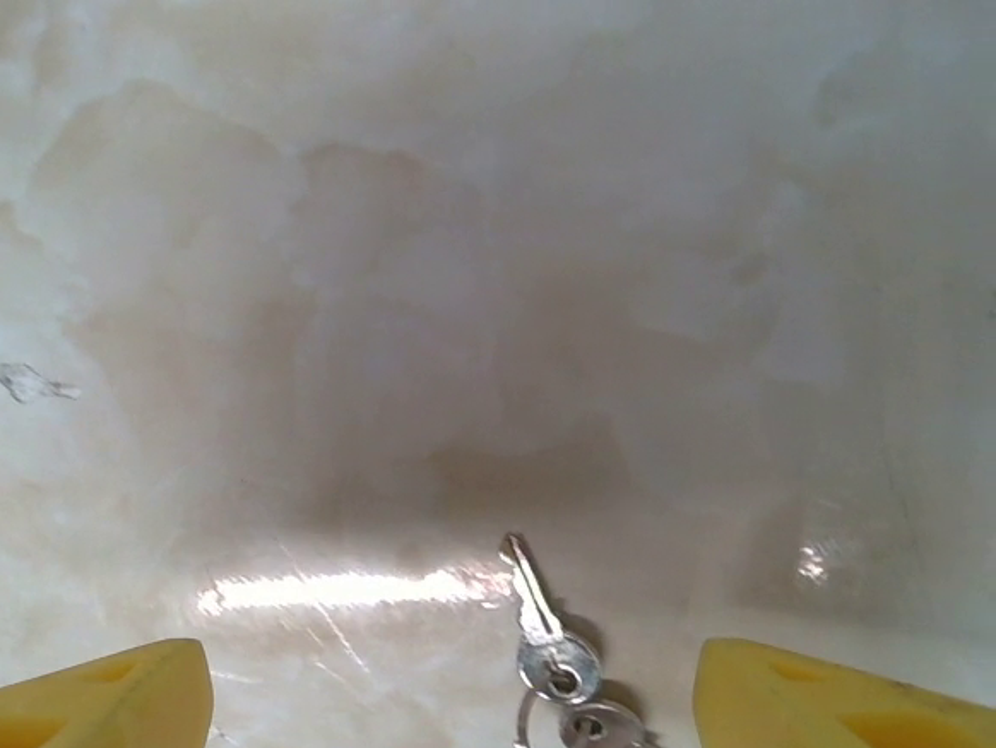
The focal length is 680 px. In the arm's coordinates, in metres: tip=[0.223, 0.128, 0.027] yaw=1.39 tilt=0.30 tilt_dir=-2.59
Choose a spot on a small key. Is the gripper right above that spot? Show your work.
Small key: pixel (613, 726)
Spot straight below the gripper: (476, 602)
Gap right in the picture: about 0.023 m
Gap up in the picture: about -0.021 m
Picture right, in the arm's axes = (cos(yaw), sin(yaw)) = (cos(1.39), sin(1.39)) = (0.180, 0.984)
Picture up, in the arm's axes = (-sin(yaw), cos(yaw)) = (-0.984, 0.180)
Move = gap right * picture right + gap up * picture up = 0.023 * (0.180, 0.984) + (-0.021) * (-0.984, 0.180) = (0.025, 0.019) m
Target = tip + move = (0.223, 0.128) + (0.025, 0.019) = (0.248, 0.147) m
Length of the move = sqrt(0.025^2 + 0.019^2) = 0.031 m
Lined up (within 0.02 m)? 0.031 >= 0.02, so no
